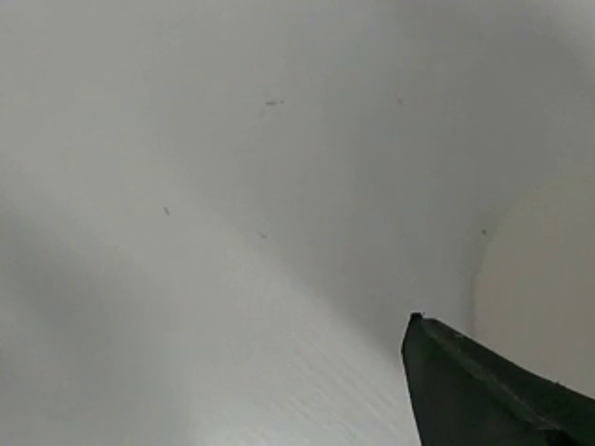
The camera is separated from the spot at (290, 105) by 13.3 inches.
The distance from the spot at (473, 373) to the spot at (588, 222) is 10.4 inches.
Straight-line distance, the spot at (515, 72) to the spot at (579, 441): 12.6 inches.
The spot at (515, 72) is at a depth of 14.8 inches.
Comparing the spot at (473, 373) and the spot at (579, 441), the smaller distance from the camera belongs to the spot at (579, 441).
